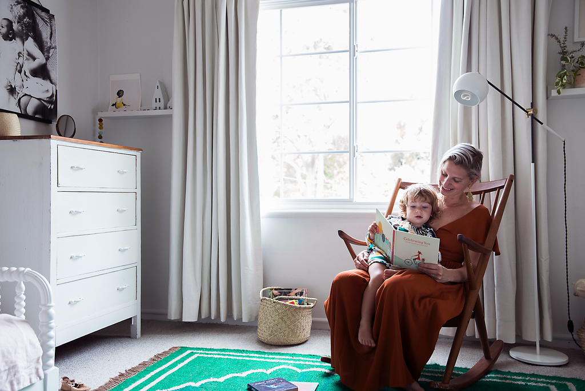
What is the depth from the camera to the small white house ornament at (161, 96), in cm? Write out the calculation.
Edge pixels: (162, 82), (155, 109)
Physical size parallel to the image plane ≈ 19.3 cm
Apparent size = √((162 − 155)² + (109 − 82)²) = 28 px
Focal length ≈ 430 px
Distance from the camera = focal length × physical size ÷ apparent size = 430 × 19.3 ÷ 28 = 296.4 cm
